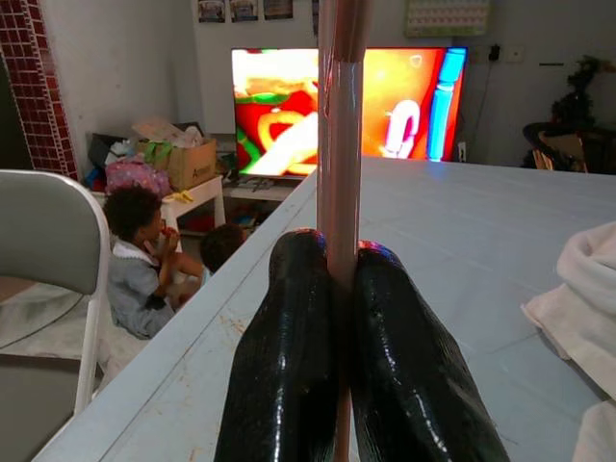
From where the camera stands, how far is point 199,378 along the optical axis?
0.743 feet

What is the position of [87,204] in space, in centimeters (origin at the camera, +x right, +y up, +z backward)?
(-35.8, 4.0, -61.7)

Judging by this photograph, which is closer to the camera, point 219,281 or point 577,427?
point 577,427

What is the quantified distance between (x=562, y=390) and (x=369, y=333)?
21.5 cm

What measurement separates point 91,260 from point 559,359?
2.010 ft

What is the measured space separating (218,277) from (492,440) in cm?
30.8

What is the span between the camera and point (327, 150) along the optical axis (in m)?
0.078

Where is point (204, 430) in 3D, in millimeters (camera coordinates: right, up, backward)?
(-54, -101, -194)

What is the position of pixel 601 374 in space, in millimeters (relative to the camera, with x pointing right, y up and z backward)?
(167, -84, -224)

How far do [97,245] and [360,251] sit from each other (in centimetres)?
62.4

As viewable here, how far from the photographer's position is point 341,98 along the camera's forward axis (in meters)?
0.075

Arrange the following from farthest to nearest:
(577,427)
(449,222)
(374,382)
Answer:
(449,222)
(577,427)
(374,382)

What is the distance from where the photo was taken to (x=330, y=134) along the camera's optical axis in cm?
7.7

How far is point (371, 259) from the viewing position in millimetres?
80

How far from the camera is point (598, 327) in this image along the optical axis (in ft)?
0.785

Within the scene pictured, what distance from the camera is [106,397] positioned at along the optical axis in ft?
0.699

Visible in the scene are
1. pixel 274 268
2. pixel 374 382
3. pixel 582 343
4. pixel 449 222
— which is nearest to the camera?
pixel 374 382

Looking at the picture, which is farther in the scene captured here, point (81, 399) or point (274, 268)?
point (81, 399)

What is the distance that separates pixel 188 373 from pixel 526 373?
201mm

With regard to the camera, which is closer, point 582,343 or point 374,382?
point 374,382

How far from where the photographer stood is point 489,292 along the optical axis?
0.321 meters

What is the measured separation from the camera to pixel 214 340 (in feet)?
0.852

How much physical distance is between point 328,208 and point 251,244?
1.137 feet
